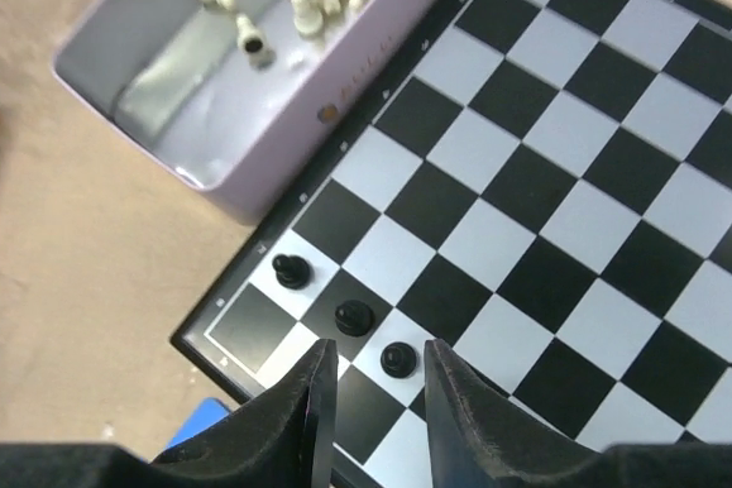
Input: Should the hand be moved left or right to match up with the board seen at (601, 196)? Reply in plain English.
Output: To line up with the board seen at (601, 196), the gripper must shift right.
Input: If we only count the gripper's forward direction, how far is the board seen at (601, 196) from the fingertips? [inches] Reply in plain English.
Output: The gripper's remaining advance to be level with the board seen at (601, 196) is 4.1 in.
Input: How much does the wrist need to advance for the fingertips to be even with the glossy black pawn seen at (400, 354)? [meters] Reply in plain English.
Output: Along the tool axis, the glossy black pawn seen at (400, 354) sits beyond the tool tip by 0.047 m.
